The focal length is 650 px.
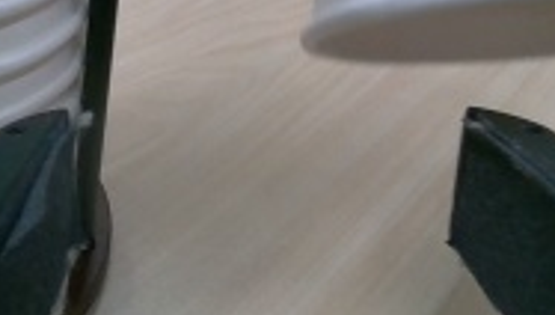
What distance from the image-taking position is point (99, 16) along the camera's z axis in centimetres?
14.0

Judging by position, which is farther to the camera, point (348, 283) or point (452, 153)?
point (452, 153)

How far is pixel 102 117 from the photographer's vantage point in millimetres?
160

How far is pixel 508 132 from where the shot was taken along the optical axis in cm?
9.7

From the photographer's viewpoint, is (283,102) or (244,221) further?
(283,102)

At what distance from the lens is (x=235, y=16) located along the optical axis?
0.349 m

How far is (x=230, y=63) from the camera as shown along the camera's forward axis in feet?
1.022

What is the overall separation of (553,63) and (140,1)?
237 millimetres

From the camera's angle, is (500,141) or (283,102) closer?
(500,141)

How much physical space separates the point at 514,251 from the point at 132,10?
27.9 cm

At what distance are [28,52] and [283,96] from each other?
18.5 centimetres

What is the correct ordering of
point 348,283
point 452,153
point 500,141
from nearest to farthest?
point 500,141
point 348,283
point 452,153

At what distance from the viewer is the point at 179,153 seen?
255 mm

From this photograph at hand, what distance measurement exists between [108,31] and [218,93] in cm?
14.8

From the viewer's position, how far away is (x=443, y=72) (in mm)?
351

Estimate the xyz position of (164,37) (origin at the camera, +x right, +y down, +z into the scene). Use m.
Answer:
(-0.057, -0.061, 0.318)

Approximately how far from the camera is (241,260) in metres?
0.221

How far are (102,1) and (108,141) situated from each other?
0.120 meters

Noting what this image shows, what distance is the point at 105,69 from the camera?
0.151 metres

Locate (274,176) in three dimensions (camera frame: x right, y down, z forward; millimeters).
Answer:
(-2, 7, 257)

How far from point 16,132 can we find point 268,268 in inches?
5.53

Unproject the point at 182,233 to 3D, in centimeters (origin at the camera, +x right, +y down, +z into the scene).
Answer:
(-3.4, 2.6, 22.4)

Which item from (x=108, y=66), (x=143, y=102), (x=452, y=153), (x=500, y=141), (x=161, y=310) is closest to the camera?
(x=500, y=141)
